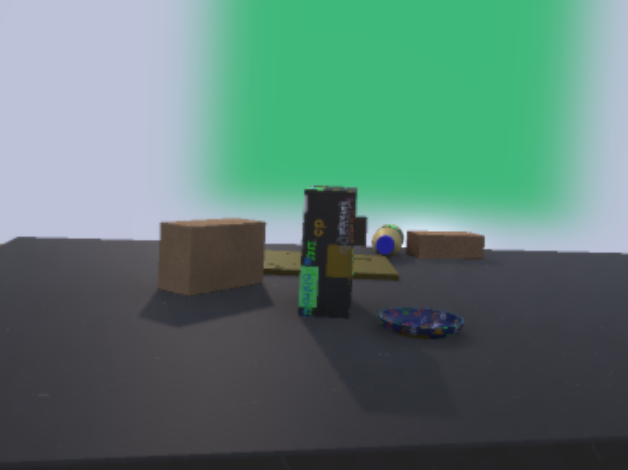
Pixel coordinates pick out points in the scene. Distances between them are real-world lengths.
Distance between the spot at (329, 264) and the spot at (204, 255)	163 mm
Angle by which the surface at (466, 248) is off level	90 deg
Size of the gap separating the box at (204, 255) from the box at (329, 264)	82 mm
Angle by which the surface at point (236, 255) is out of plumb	0 deg
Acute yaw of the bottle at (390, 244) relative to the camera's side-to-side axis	79 deg
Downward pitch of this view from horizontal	7 deg
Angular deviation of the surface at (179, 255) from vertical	0 deg
